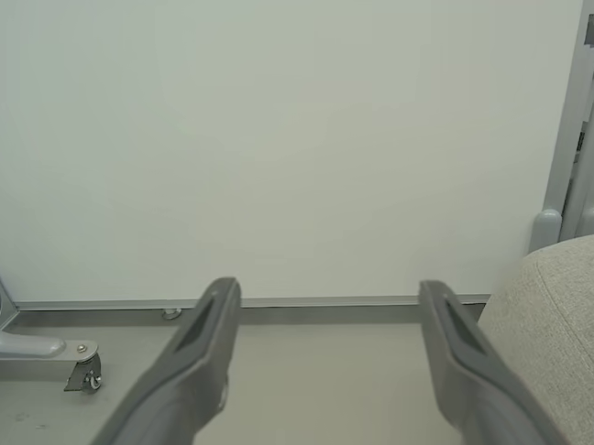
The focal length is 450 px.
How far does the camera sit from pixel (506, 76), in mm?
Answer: Close to 583 millimeters.
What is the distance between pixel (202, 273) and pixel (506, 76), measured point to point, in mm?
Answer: Roughly 554 millimeters.
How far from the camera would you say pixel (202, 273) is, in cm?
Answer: That's 78.1 centimeters.
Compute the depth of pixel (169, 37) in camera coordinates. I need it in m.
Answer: About 0.608 meters.
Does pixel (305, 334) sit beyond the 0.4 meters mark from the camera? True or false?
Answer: true
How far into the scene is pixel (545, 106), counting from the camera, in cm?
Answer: Roughly 59.4 centimeters from the viewpoint.
